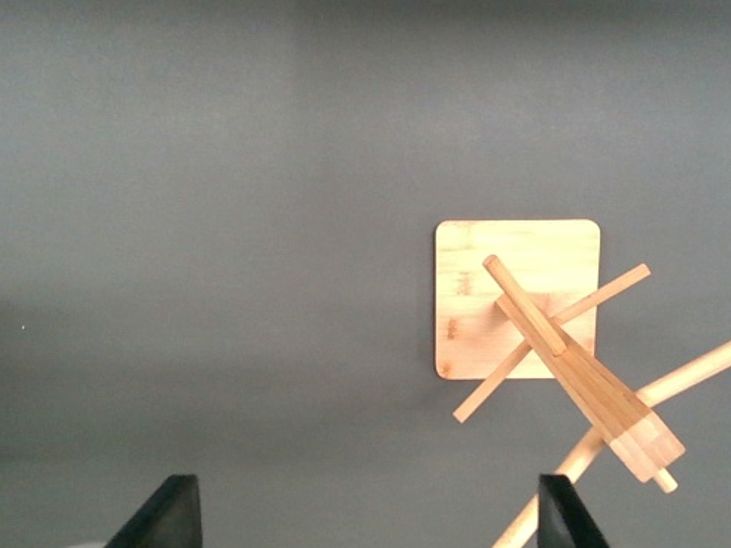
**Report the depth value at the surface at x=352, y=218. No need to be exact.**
58 cm

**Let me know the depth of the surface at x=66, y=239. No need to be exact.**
60 cm

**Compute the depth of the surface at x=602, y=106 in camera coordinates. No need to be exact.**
55 cm

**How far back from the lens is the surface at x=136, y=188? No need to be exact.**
59 cm

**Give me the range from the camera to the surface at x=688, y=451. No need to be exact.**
59 cm

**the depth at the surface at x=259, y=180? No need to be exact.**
58 cm

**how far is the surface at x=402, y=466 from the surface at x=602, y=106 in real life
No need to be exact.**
42 cm

